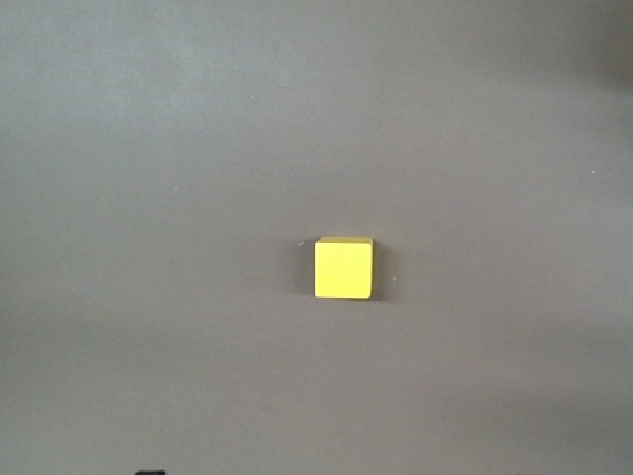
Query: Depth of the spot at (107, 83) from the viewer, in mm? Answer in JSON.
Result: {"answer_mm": 586}
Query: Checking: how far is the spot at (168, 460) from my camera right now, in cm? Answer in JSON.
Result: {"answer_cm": 63}
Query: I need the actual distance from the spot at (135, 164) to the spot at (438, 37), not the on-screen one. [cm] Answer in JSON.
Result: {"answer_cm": 31}
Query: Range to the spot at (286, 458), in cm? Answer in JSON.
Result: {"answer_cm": 61}
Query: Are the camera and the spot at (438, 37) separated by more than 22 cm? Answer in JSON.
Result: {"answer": true}
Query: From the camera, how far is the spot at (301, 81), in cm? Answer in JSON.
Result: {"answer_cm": 56}
